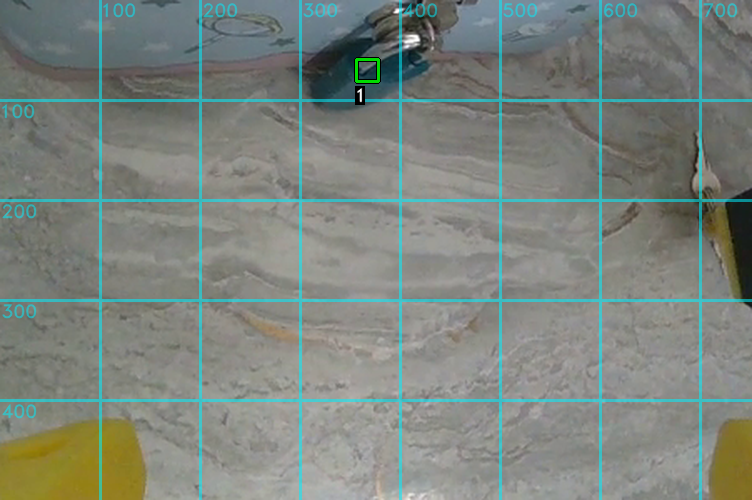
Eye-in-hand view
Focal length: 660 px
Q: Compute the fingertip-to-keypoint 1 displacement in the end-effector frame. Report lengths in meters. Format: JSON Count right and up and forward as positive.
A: {"right_m": -0.01, "up_m": 0.03, "forward_m": 0.09}
